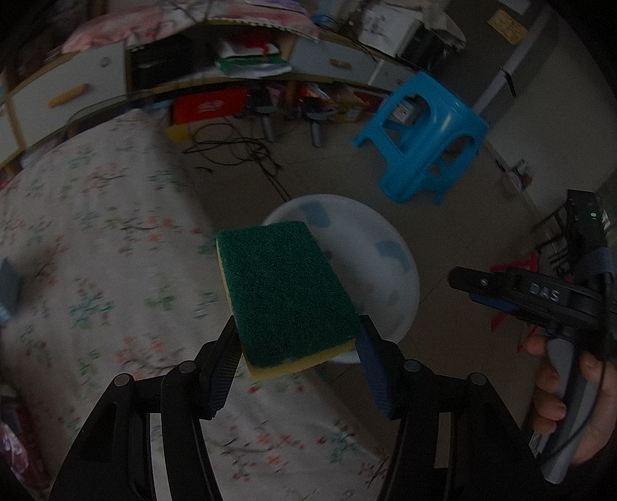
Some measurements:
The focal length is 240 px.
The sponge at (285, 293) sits 11.7 centimetres from the camera.
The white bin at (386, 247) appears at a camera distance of 28.3 centimetres.
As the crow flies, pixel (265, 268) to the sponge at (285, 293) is 1.9 centimetres.
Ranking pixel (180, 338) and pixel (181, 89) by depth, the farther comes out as pixel (181, 89).
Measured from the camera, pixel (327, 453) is 13.6 centimetres away.
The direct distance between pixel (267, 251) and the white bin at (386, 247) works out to 19.5 centimetres.
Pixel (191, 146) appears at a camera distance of 65.1 centimetres.
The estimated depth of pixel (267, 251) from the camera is 13.4 centimetres.
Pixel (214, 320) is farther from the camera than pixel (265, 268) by 3.8 centimetres.
